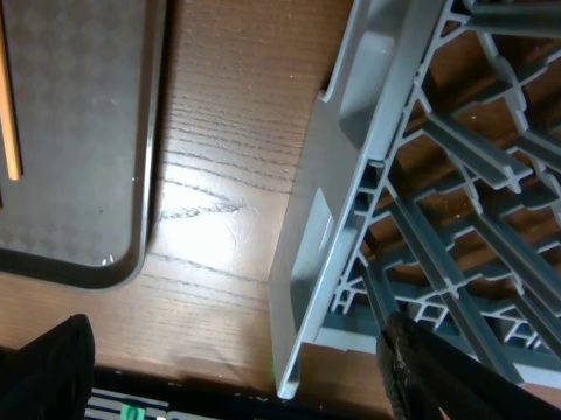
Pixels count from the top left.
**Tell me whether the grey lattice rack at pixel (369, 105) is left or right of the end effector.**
right

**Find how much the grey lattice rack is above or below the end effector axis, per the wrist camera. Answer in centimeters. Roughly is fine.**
up 5

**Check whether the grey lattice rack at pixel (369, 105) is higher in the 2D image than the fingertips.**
yes

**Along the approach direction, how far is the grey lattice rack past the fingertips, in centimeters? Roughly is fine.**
7

